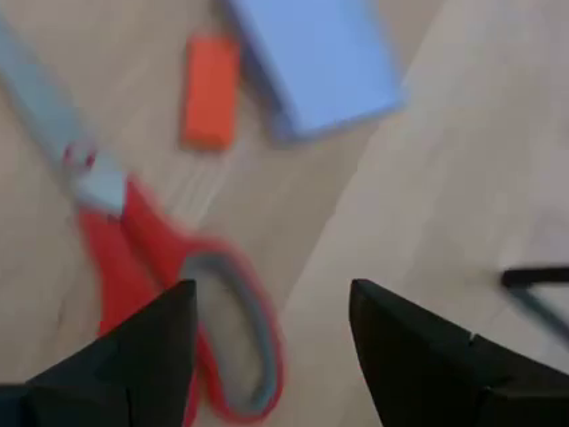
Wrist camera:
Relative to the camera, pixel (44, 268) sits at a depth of 14 cm.
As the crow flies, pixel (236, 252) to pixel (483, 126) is 16 cm.
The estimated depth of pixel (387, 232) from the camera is 21 cm.
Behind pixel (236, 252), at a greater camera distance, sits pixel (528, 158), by 9 cm.
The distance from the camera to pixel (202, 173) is 17 cm.
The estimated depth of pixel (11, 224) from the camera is 14 cm.
